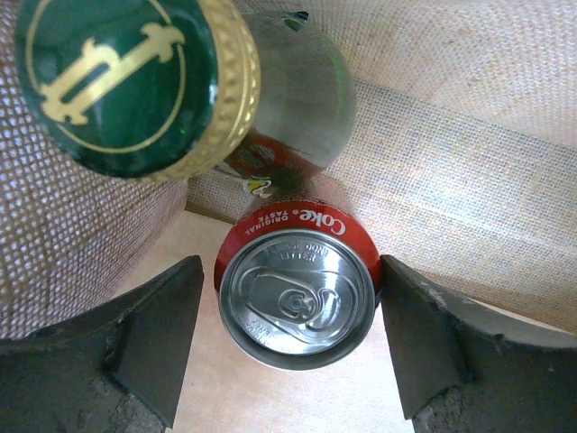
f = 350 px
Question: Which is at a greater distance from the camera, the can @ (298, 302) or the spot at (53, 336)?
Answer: The can @ (298, 302)

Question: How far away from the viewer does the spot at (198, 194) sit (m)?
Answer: Approx. 0.235m

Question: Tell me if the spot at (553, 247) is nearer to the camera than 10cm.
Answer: No

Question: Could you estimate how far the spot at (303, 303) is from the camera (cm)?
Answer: Approx. 11.7cm

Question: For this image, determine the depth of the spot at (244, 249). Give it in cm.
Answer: Approx. 11.6cm

